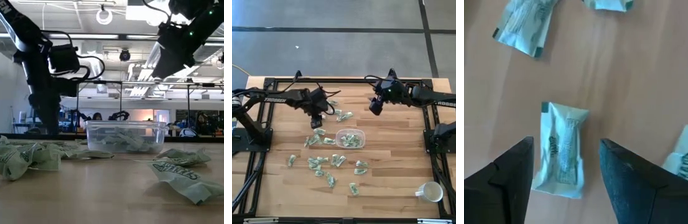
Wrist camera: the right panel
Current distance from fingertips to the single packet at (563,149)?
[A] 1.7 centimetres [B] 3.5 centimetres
[A] 1.7 centimetres
